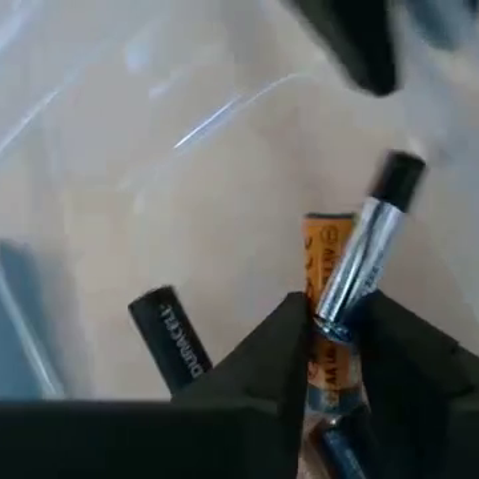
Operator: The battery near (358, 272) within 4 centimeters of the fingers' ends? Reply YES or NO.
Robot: YES
